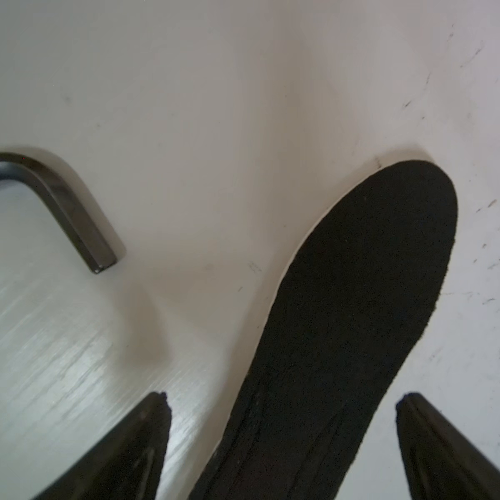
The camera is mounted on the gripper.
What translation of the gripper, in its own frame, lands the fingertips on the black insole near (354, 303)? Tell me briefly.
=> The black insole near (354, 303) is 1.3 inches right, 0.3 inches up and 1.8 inches forward.
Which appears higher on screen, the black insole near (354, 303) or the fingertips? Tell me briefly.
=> In the 2D image, the black insole near (354, 303) appears higher than the fingertips.
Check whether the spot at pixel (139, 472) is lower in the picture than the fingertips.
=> Yes.
